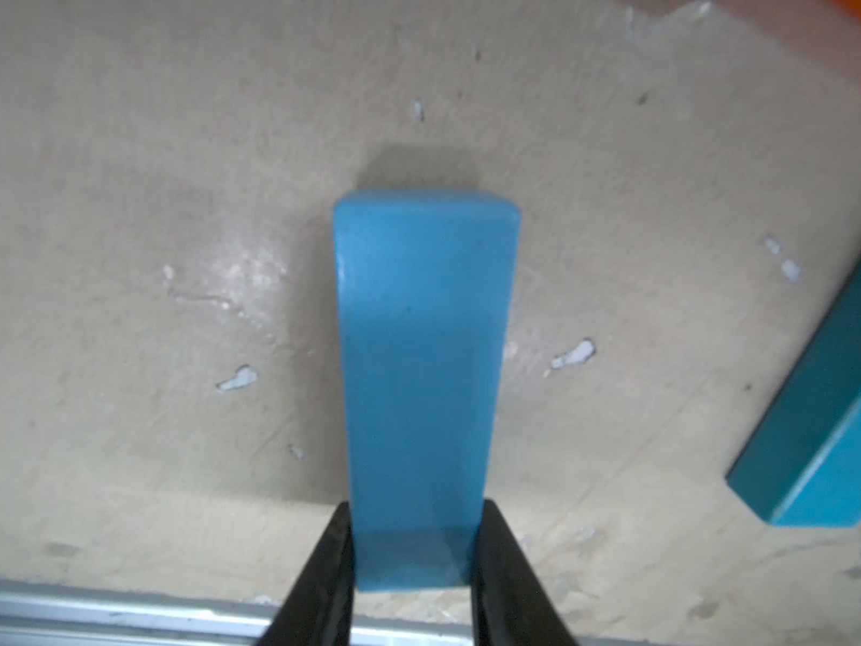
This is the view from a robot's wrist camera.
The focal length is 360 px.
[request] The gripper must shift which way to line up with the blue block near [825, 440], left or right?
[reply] right
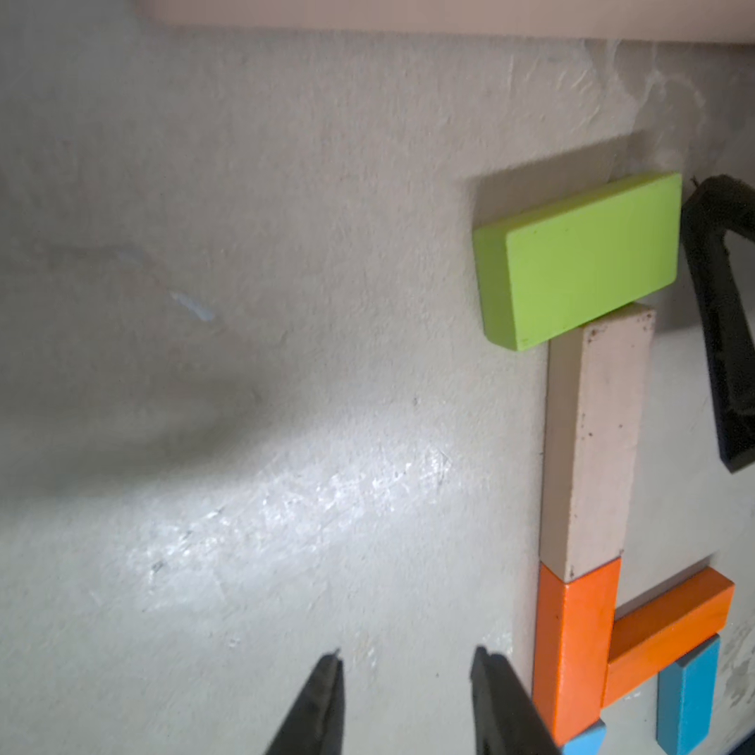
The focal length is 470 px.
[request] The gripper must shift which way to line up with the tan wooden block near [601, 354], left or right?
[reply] right
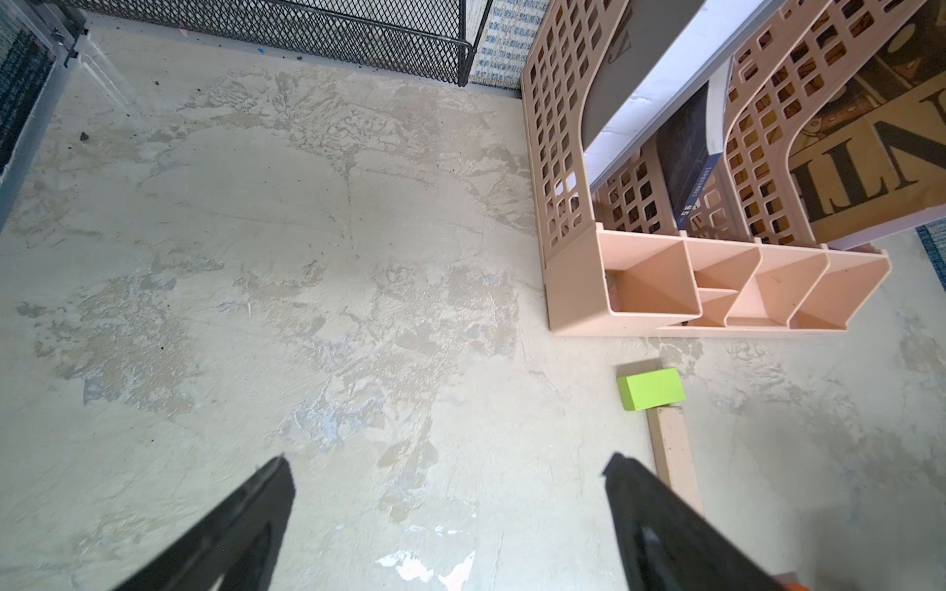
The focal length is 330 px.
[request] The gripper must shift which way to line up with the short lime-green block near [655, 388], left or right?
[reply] right
